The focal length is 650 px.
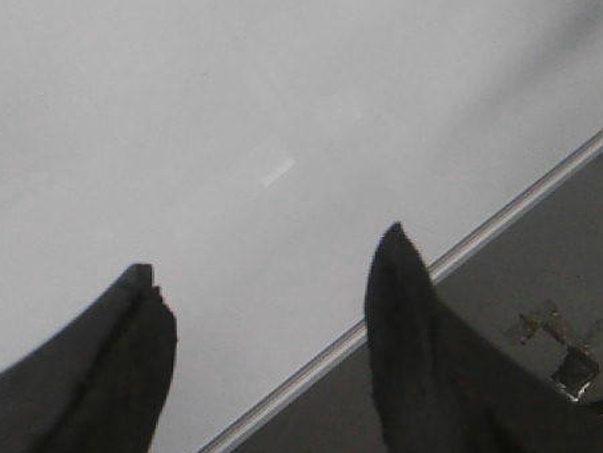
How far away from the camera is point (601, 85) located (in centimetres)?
44.8

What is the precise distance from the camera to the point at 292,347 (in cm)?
41.7

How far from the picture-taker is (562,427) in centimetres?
7.5

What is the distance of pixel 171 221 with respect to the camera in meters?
0.334

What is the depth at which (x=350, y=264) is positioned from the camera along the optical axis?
411mm

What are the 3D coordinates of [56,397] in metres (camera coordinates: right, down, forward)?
(-0.028, 0.019, 0.076)

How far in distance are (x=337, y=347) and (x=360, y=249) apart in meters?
0.070

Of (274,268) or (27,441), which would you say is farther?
(274,268)

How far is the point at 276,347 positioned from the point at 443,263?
0.417 feet

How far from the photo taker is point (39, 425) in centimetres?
7.0

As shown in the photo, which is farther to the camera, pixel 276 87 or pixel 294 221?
pixel 294 221

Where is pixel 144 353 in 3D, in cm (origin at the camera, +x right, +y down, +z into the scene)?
(-2.5, 2.0, 10.6)

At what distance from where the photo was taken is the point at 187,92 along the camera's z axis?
1.012 ft

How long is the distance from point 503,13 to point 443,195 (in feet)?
0.381

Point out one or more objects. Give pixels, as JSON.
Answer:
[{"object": "small shiny metal scrap", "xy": [575, 372]}, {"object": "dull grey floor", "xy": [601, 245]}]

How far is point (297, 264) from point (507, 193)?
16.2 cm

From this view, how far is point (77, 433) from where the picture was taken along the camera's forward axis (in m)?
0.077

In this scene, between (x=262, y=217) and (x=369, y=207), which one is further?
(x=369, y=207)
